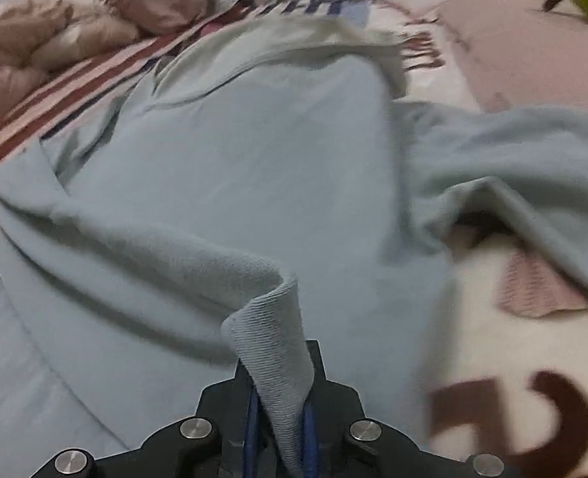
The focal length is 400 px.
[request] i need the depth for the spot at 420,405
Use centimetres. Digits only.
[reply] 12.8
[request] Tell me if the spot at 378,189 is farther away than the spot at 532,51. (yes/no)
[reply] no
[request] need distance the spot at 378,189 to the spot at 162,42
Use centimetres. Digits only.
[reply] 94.1
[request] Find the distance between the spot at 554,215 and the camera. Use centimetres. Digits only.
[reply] 16.1
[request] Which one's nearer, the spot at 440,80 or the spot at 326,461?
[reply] spot at 326,461
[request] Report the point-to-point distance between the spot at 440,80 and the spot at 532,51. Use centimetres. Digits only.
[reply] 14.1
